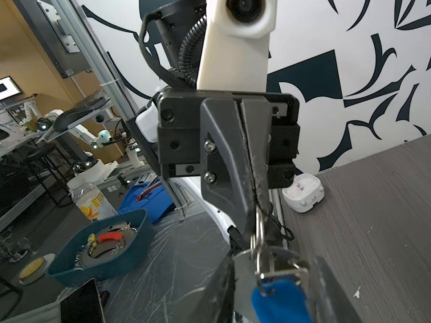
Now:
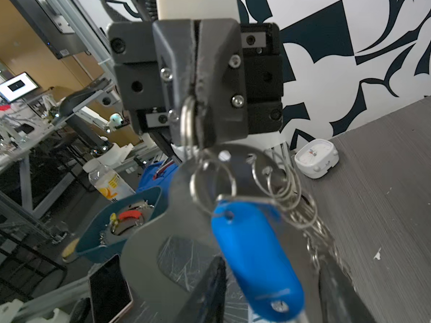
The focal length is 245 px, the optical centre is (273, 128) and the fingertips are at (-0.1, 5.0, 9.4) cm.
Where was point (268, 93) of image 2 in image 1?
[284, 155]
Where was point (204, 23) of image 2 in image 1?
[245, 105]
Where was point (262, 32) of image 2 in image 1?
[284, 103]
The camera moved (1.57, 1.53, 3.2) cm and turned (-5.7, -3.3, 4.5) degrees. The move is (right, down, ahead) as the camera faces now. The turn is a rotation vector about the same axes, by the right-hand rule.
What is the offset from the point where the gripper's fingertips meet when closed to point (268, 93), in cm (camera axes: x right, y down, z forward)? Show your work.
Match in image 1: (284, 155)
Lens distortion: small, but non-square pixels can throw off triangulation
Estimated depth ≈ 16.2 cm
Right of the camera = (x − centre x) × depth ÷ focal length = (268 − 273) × 16.2 ÷ 245 = -0.3 cm
Down from the camera = (y − centre y) × depth ÷ focal length = (93 − 128) × 16.2 ÷ 245 = -2.3 cm
From the fingertips = (right, down, depth) − fingertips = (-0.3, -2.3, 16.2) − (-0.1, 5.0, 9.4) = (-0.2, -7.3, 6.8) cm
Would closing now pinch that exact spot? no
